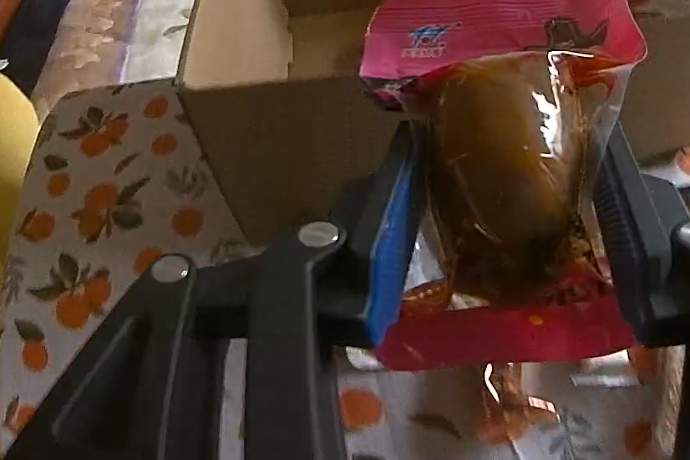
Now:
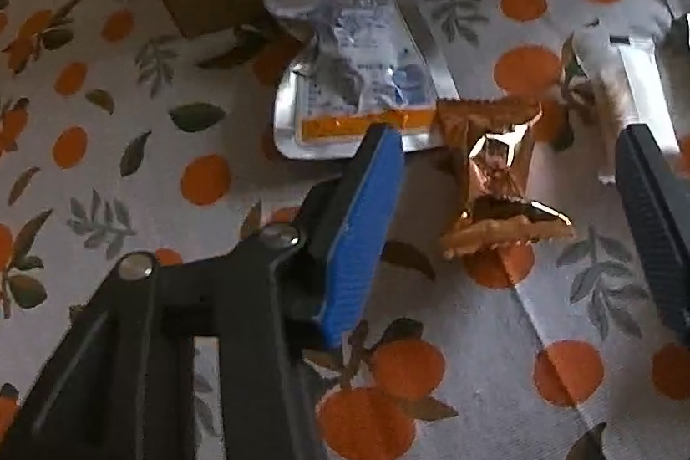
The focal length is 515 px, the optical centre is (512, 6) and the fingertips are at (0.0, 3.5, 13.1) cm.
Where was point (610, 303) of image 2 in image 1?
[575, 454]
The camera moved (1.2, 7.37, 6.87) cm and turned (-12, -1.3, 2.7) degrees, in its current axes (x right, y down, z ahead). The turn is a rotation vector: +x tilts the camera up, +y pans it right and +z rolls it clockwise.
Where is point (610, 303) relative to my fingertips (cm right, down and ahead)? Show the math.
Match in image 1: (575, 454)
Lens distortion: too large to triangulate
Depth by eye ≈ 13.3 cm
Right of the camera ≈ 2.9 cm
Down from the camera ≈ 8.9 cm
From the fingertips = (right, down, depth) − fingertips = (2.9, 8.9, 13.3) − (0.0, 3.5, 13.1) = (2.9, 5.4, 0.2) cm
Between the fingers? no
